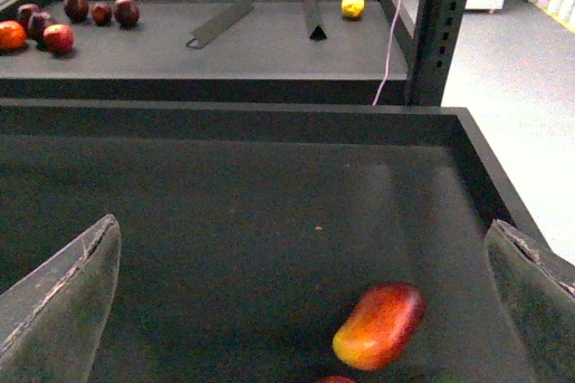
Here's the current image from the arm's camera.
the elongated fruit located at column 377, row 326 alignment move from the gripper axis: 10.7 centimetres to the right, 33.1 centimetres down
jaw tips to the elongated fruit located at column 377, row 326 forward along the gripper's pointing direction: 22.1 centimetres
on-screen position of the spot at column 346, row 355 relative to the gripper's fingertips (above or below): below
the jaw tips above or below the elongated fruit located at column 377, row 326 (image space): above
